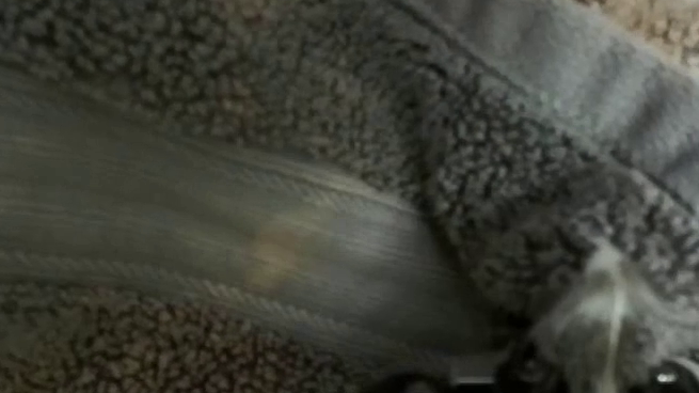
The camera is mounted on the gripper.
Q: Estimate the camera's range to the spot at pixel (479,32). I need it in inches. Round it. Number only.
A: 6
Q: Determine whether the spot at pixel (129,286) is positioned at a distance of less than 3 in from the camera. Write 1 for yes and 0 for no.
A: 0
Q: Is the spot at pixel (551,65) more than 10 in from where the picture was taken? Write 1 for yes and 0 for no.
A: 0
